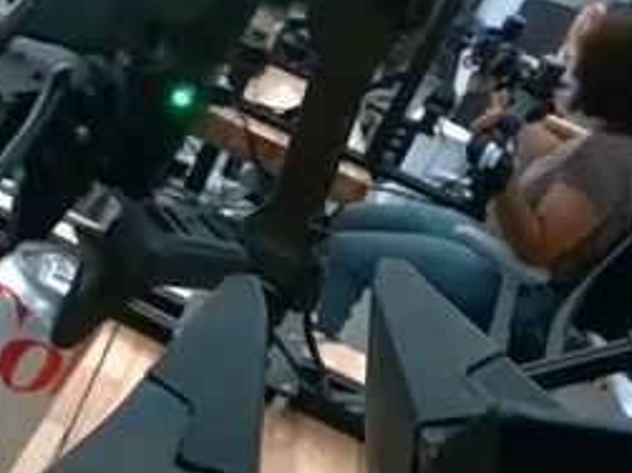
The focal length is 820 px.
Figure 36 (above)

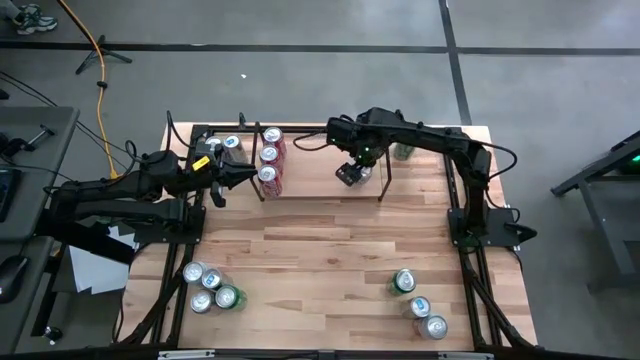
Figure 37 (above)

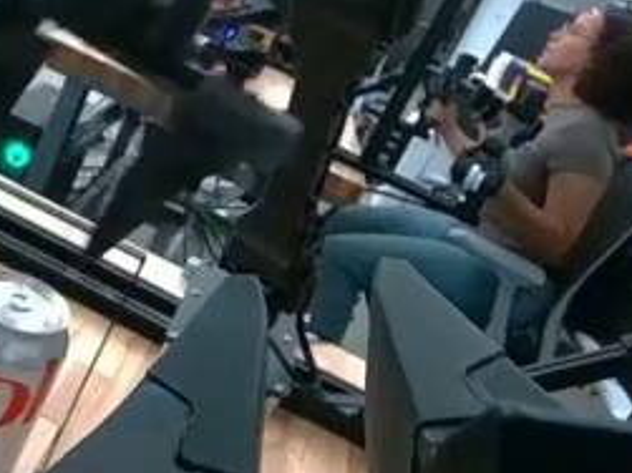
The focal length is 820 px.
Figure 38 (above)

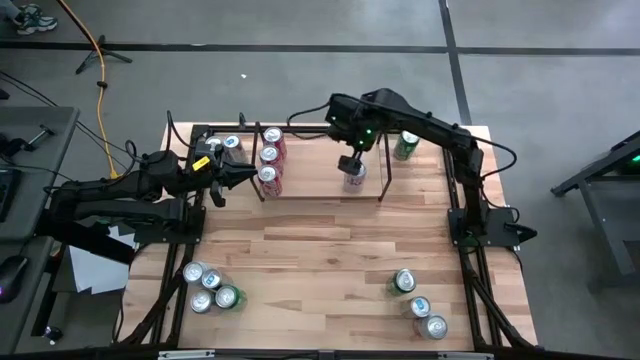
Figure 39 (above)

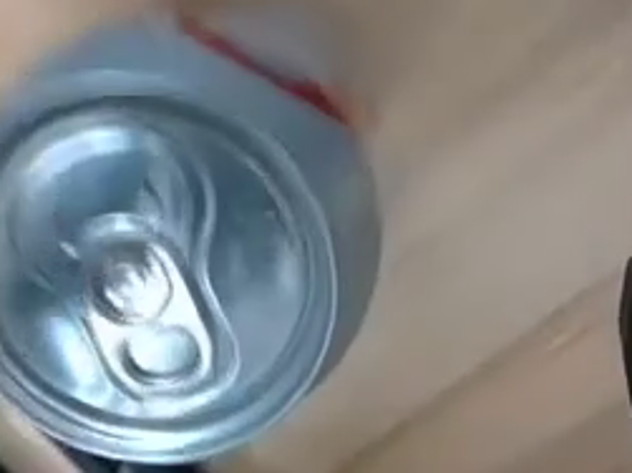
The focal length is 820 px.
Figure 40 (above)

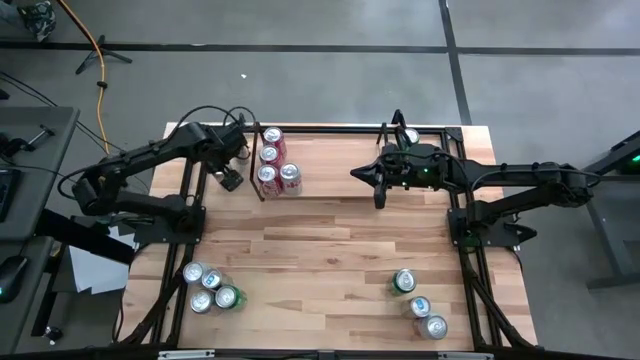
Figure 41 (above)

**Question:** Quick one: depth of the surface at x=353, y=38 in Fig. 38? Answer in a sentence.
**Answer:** The camera sees the surface at x=353, y=38 in Fig. 38 at a depth of 56.0 centimeters.

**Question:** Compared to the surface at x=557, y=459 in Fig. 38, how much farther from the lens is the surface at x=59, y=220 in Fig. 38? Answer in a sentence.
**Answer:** The depth of the surface at x=59, y=220 in Fig. 38 exceeds that of the surface at x=557, y=459 in Fig. 38 by 83.8 centimeters.

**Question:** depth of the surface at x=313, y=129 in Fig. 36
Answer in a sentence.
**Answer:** The distance between the camera and the surface at x=313, y=129 in Fig. 36 comes out to 64.4 centimeters.

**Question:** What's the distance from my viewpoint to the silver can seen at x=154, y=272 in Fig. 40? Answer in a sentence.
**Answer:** The silver can seen at x=154, y=272 in Fig. 40 has a depth from the camera of 14.1 centimeters.

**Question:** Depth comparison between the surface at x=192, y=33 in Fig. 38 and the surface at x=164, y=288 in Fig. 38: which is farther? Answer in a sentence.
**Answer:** Ranking the surface at x=192, y=33 in Fig. 38 and the surface at x=164, y=288 in Fig. 38 by depth, the farther comes out as the surface at x=164, y=288 in Fig. 38.

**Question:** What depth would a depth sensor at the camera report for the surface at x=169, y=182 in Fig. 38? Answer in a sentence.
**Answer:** Relative to the camera, the surface at x=169, y=182 in Fig. 38 sits at a depth of 34.1 centimeters.

